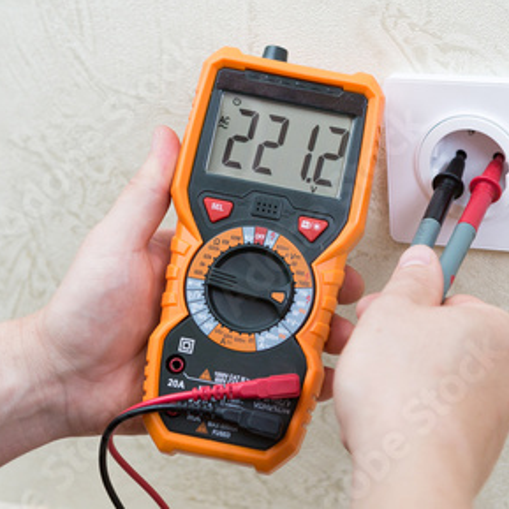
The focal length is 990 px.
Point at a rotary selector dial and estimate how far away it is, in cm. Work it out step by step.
Location: (249, 289)
Endpoints: (185, 286), (312, 291)
Size in the image = √((312 - 185)² + (291 - 286)²) = 127 px
True size ≈ 5.7 cm
Distance = focal length × true size / size in the image = 990 × 5.7 / 127 = 44.4 cm
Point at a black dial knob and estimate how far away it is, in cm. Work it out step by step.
Location: (249, 289)
Endpoints: (229, 250), (270, 326)
Size in the image = √((270 - 229)² + (326 - 250)²) = 86 px
True size ≈ 3.9 cm
Distance = focal length × true size / size in the image = 990 × 3.9 / 86 = 44.9 cm
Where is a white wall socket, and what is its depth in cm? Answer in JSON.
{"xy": [478, 134], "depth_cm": 46.8}
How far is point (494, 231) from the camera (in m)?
0.466
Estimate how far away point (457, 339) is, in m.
0.390
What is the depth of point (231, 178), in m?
0.458
